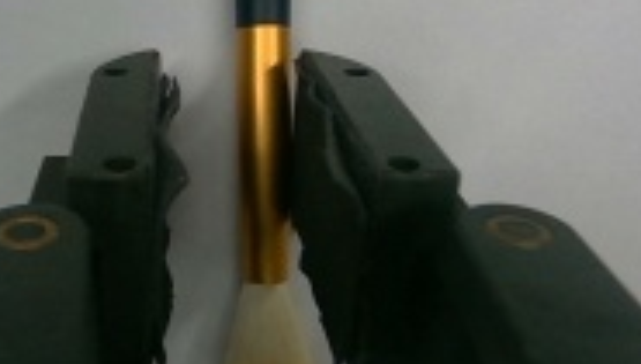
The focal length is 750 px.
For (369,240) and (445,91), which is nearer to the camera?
(369,240)

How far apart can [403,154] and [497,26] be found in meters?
0.05

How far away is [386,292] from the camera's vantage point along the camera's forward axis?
0.265 ft

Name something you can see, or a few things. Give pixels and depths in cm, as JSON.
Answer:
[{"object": "brush", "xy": [261, 60], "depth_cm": 10.6}]

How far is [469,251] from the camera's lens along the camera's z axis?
7.5 centimetres

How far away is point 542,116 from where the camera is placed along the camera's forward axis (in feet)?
0.41

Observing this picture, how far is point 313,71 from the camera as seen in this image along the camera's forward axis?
9.7 cm

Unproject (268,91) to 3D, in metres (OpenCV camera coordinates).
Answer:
(-0.007, -0.013, 0.105)

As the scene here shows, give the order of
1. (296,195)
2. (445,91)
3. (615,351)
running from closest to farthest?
(615,351) → (296,195) → (445,91)

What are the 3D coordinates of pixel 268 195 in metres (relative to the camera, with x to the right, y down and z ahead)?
(-0.007, 0.002, 0.103)

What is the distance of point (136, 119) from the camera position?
3.22 inches

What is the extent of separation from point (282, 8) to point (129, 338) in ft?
0.18

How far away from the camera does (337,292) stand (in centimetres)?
8.5

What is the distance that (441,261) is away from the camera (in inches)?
3.12

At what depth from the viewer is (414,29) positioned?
0.12m

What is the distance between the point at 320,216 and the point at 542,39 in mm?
55

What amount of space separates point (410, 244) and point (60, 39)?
0.06m

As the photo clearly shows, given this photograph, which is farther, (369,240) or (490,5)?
(490,5)
